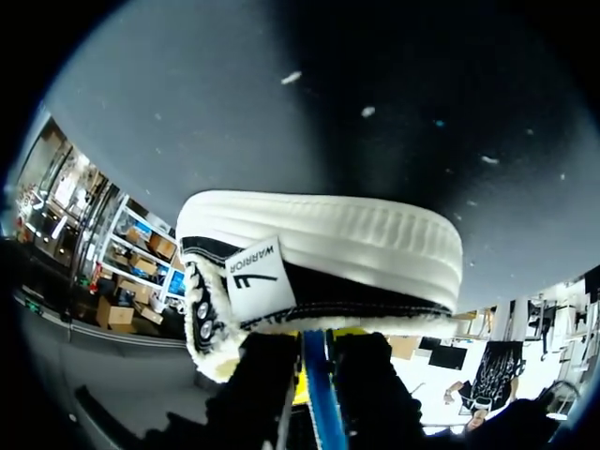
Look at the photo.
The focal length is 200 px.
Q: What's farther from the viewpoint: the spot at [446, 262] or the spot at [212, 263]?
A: The spot at [212, 263] is further away.
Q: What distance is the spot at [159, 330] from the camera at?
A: Maybe 105.5 inches.
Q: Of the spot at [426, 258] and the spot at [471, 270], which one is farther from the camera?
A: That would be the spot at [471, 270].
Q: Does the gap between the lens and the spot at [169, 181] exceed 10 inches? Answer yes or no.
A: no
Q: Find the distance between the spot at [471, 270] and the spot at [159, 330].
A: Close to 173.4 inches.
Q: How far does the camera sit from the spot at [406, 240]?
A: I'd estimate 2.8 inches.
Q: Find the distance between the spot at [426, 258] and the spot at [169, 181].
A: That's roughly 7.5 inches.
